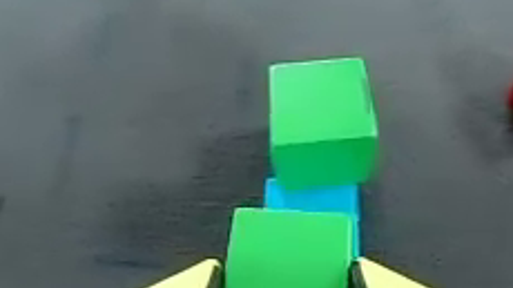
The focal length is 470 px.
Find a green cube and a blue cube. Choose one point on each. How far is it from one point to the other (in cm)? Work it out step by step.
Green cube: at (291, 257), depth ≈ 10.5 cm
Blue cube: at (331, 199), depth ≈ 15.2 cm
Difference in the image plane ≈ 1.4 cm
Depth difference = 15.2 − 10.5 = 4.7 cm
Distance = √(difference in the image plane² + depth difference²) = √(1.4² + 4.7²) = 4.9 cm
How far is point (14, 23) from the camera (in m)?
0.269
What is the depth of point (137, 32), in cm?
25.3
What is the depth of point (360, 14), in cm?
24.9
